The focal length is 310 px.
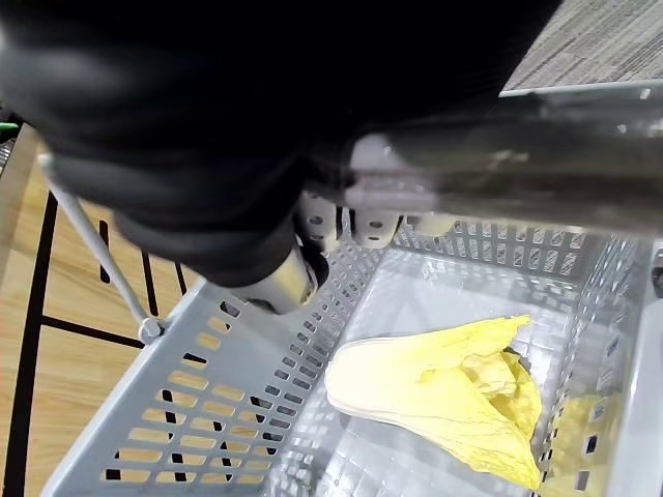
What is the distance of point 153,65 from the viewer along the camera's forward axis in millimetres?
42

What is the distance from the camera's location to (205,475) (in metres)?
0.240

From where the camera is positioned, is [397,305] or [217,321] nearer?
[217,321]

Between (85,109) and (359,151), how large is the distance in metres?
0.046

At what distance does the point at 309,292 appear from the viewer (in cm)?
11.0

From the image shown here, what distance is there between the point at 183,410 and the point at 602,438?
22.8 centimetres

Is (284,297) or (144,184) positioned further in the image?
(284,297)

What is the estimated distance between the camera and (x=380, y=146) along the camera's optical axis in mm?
61

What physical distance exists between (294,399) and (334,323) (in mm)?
83

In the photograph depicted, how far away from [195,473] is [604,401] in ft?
0.848

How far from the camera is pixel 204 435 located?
233mm

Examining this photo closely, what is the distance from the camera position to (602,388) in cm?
14.3

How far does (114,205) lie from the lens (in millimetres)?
60

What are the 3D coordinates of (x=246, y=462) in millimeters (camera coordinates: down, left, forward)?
(176, 67, 272)

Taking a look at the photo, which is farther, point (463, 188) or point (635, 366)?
point (635, 366)

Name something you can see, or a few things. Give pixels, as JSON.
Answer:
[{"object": "pale yellow leafy vegetable", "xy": [435, 389]}]

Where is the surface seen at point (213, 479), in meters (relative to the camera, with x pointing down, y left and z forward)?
(0.173, 0.086, 0.246)

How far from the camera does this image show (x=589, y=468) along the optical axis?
0.129 meters
